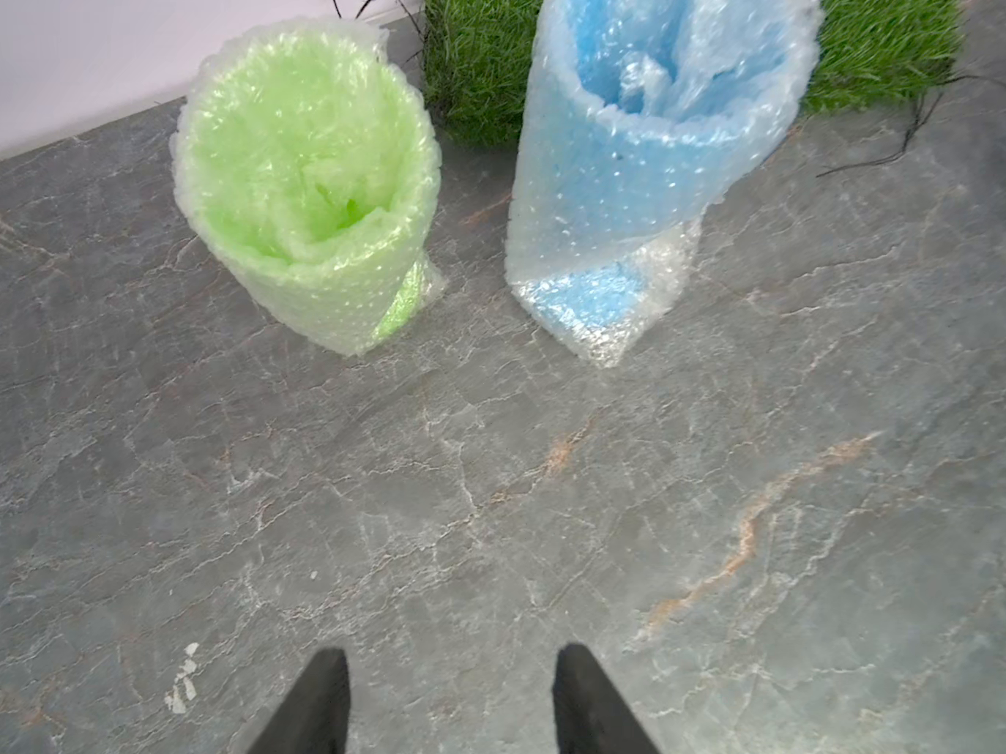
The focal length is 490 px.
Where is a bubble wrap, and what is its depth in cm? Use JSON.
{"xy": [305, 152], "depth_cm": 20.0}
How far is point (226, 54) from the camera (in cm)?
17.4
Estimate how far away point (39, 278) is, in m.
0.39
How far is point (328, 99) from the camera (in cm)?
18.6
